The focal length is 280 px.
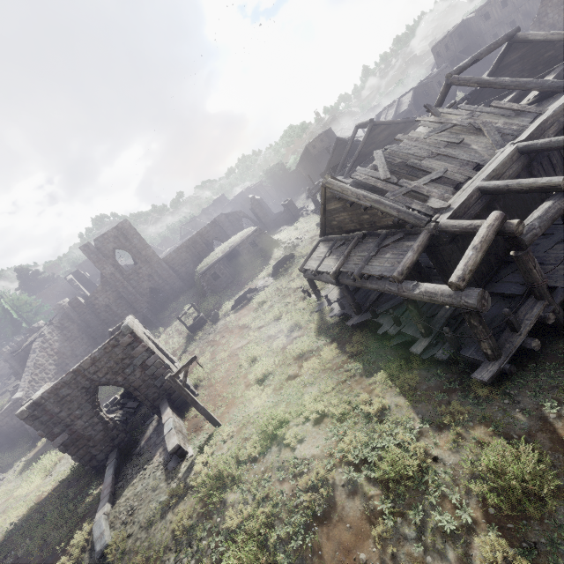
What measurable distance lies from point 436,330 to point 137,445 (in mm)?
15858

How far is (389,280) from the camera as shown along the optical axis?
33.9ft

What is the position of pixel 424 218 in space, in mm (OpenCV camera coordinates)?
(5181, -2326, 10266)

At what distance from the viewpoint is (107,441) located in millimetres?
14688

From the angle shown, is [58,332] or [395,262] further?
[58,332]

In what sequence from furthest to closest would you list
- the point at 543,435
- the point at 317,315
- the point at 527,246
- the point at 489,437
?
the point at 317,315, the point at 527,246, the point at 489,437, the point at 543,435

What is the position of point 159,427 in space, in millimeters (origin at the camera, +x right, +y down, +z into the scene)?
(-6604, 7891, 15258)

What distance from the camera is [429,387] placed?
890cm

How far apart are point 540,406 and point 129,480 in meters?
15.0

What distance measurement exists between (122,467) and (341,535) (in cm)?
1187

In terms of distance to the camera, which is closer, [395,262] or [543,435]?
[543,435]

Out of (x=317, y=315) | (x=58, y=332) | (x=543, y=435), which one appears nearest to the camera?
(x=543, y=435)

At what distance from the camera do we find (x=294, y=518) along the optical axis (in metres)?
7.43

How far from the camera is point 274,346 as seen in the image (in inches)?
655

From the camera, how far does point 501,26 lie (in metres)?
37.2

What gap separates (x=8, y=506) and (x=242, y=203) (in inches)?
1864

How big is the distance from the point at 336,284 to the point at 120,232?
29.4 meters

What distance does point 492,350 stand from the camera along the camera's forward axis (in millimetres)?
8000

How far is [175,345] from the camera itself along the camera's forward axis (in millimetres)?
25406

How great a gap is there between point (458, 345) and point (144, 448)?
15.3 metres

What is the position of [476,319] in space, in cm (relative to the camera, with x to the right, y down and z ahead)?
(540, 104, 784)

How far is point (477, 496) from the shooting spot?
20.0 ft

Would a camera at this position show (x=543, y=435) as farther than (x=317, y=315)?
No
